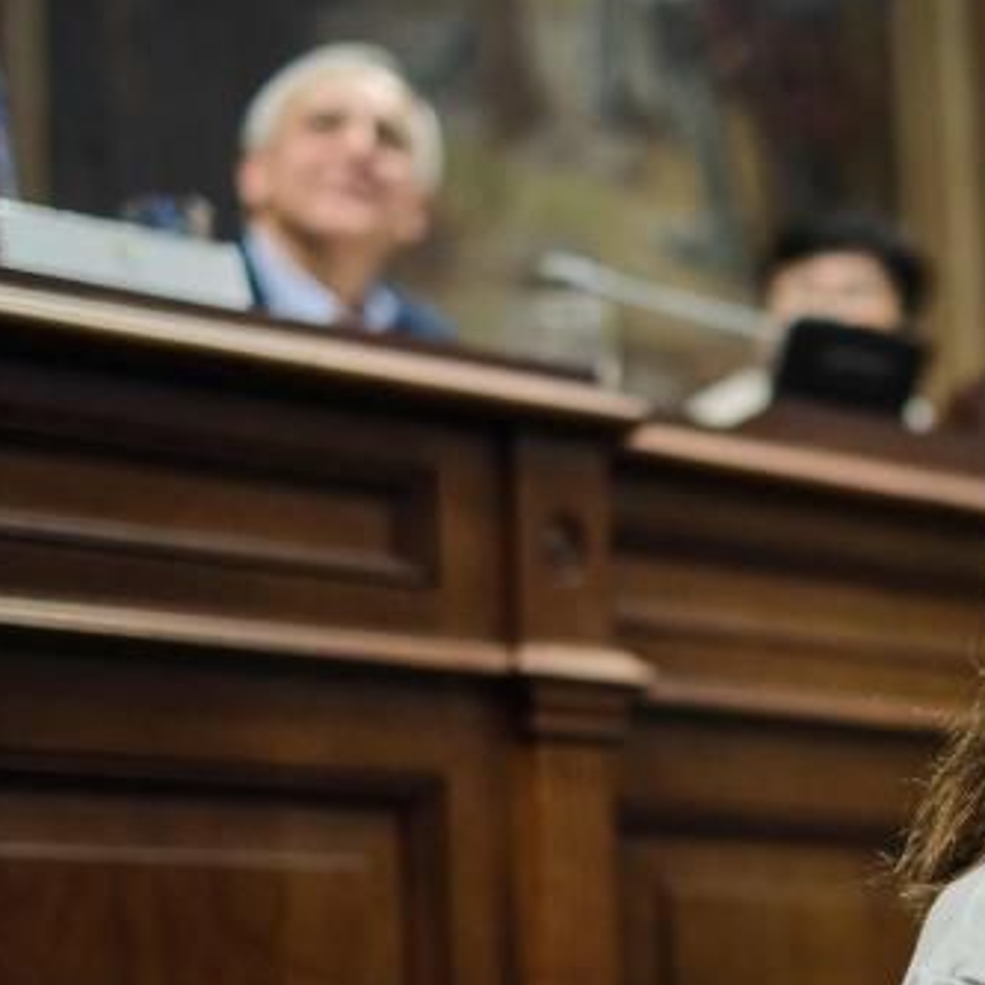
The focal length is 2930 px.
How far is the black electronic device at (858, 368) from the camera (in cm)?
447.3
